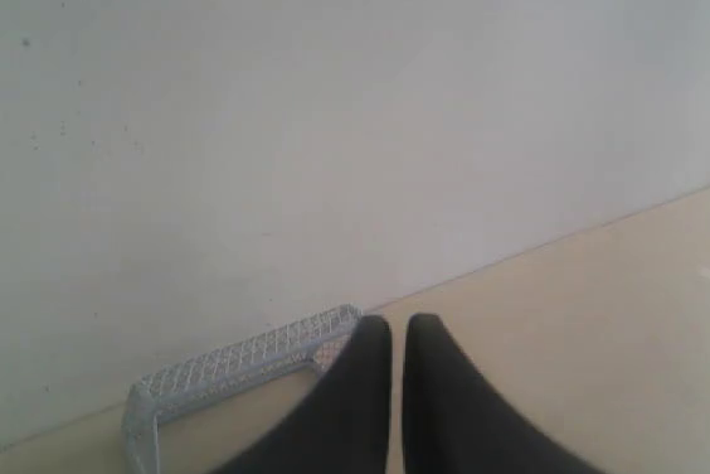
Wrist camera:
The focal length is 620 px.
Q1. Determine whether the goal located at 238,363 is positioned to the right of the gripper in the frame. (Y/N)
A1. N

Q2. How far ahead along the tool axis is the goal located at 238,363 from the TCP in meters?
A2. 0.329 m

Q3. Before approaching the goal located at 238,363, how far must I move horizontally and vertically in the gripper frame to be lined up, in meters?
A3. left by 0.132 m and down by 0.209 m

